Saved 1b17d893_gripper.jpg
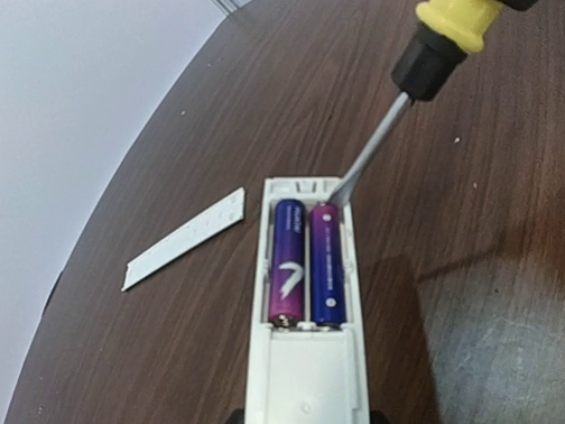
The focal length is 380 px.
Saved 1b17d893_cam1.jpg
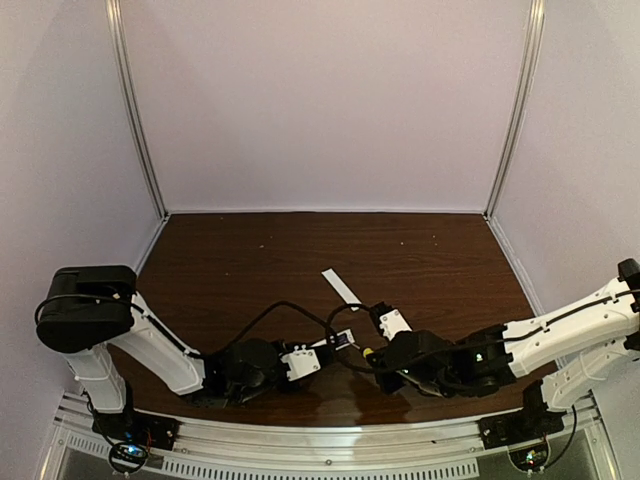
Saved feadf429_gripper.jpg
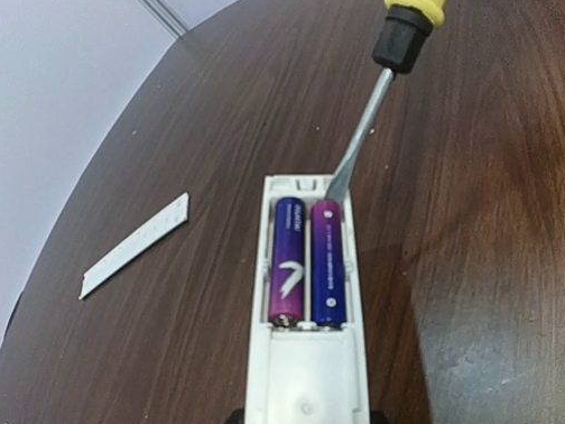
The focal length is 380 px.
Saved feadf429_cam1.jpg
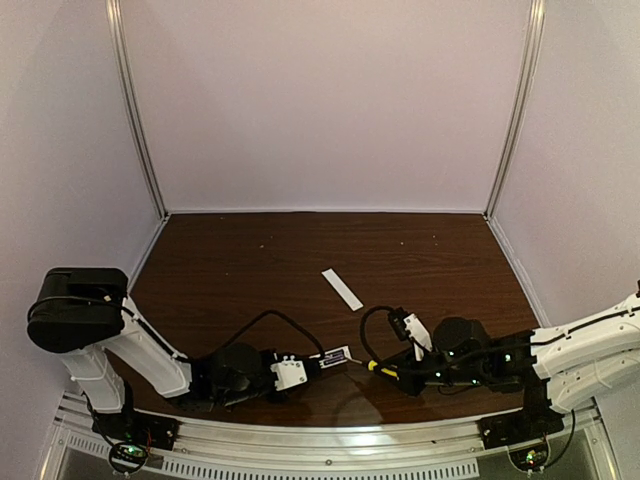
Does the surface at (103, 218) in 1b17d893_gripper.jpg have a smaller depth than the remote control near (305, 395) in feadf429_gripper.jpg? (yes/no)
No
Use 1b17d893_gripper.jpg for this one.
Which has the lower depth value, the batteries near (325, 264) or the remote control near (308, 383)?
remote control
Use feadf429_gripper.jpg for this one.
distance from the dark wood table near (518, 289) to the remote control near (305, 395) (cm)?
8.3
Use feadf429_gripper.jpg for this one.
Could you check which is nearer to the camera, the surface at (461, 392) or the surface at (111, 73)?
surface at (461, 392)
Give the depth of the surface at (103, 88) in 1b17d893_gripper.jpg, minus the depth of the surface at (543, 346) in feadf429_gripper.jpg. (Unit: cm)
48.9
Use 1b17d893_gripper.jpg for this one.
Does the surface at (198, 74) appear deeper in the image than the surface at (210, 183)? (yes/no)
Yes
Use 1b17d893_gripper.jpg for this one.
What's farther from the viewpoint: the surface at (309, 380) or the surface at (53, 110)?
surface at (53, 110)
